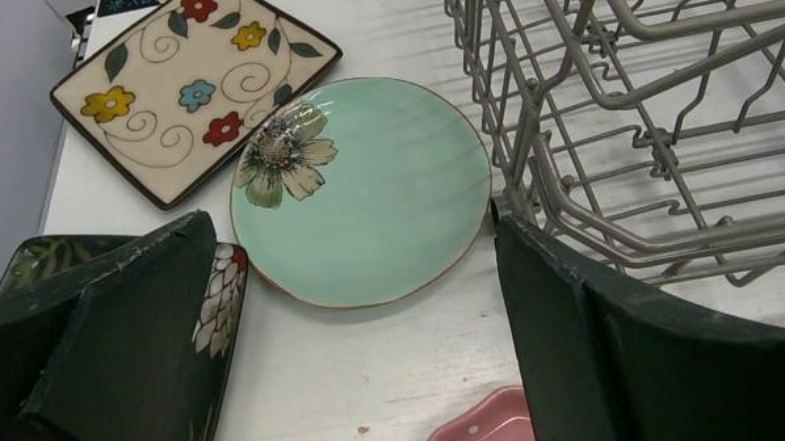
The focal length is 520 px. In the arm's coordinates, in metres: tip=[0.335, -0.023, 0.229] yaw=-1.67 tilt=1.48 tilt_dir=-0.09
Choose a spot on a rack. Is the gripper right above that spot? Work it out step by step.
Rack: pixel (612, 76)
Where the gripper would land: (403, 383)
Error right in the image ~ 0.180 m
Error up in the image ~ 0.229 m
Image right, in the arm's axes = (cos(yaw), sin(yaw)) = (cos(-1.67), sin(-1.67)) = (-0.099, -0.995)
Image up, in the arm's axes = (-sin(yaw), cos(yaw)) = (0.995, -0.099)
Move = error right * image right + error up * image up = 0.180 * (-0.099, -0.995) + 0.229 * (0.995, -0.099) = (0.210, -0.202) m
Goal = tip + move = (0.335, -0.023) + (0.210, -0.202) = (0.545, -0.225) m
Distance to move = sqrt(0.210**2 + (-0.202)**2) = 0.291 m
Lined up (within 0.02 m)? 0.291 >= 0.02, so no
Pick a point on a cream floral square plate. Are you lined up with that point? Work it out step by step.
Cream floral square plate: pixel (168, 100)
Where the gripper would land: (403, 383)
Error right in the image ~ -0.211 m
Error up in the image ~ 0.250 m
Image right, in the arm's axes = (cos(yaw), sin(yaw)) = (cos(-1.67), sin(-1.67)) = (-0.099, -0.995)
Image up, in the arm's axes = (-sin(yaw), cos(yaw)) = (0.995, -0.099)
Move = error right * image right + error up * image up = -0.211 * (-0.099, -0.995) + 0.250 * (0.995, -0.099) = (0.270, 0.185) m
Goal = tip + move = (0.335, -0.023) + (0.270, 0.185) = (0.605, 0.162) m
Distance to move = sqrt(0.270**2 + 0.185**2) = 0.327 m
Lined up (within 0.02 m)? 0.327 >= 0.02, so no
